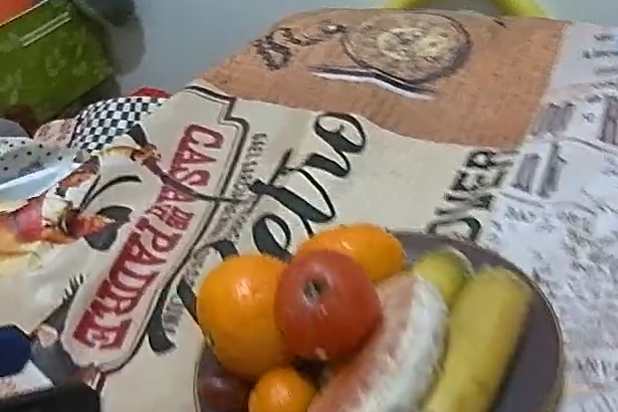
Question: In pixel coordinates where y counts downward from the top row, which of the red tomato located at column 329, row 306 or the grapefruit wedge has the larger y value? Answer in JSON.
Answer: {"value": "the grapefruit wedge"}

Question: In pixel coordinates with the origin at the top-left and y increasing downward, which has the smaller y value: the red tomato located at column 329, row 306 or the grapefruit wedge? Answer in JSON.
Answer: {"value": "the red tomato"}

